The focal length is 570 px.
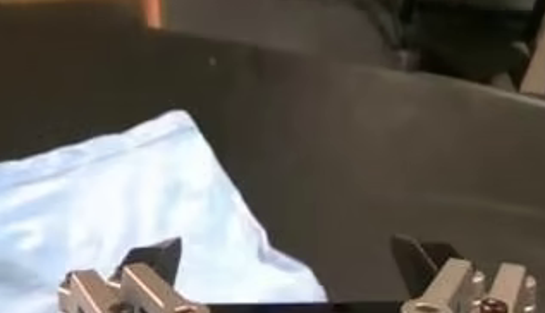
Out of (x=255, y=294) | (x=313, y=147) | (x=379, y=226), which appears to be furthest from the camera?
(x=313, y=147)

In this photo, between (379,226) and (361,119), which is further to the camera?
(361,119)

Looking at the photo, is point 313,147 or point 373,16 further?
point 373,16

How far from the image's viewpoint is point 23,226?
1.020 feet

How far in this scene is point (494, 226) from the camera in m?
0.342

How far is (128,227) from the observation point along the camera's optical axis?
0.316 m

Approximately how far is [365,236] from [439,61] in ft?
6.029

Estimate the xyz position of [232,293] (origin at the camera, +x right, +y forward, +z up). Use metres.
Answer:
(-0.020, 0.291, -0.069)

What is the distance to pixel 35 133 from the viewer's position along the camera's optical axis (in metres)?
0.368

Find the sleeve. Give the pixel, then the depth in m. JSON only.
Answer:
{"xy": [122, 193], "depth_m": 0.335}

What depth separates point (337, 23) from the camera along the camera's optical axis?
2.242 meters

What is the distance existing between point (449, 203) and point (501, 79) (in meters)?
1.741

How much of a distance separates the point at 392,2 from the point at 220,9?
0.710m

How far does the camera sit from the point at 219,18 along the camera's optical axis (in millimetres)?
2219

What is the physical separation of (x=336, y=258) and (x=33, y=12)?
34.8 cm

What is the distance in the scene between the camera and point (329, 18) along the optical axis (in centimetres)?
227.4

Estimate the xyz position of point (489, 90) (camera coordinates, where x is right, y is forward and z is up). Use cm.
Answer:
(17.2, 44.9, 5.3)

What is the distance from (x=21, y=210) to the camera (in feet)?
1.042
